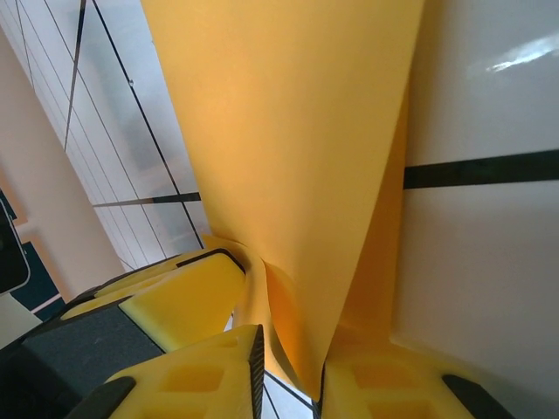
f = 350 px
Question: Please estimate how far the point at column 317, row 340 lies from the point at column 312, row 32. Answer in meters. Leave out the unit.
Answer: 0.07

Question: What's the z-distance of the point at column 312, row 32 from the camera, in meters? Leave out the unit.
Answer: 0.06

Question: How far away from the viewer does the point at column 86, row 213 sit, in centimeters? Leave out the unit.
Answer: 61

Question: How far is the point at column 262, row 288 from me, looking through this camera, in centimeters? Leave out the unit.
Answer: 12

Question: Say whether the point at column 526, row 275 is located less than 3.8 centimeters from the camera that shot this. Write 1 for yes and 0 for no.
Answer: 0

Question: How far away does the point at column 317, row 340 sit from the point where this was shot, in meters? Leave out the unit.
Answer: 0.08

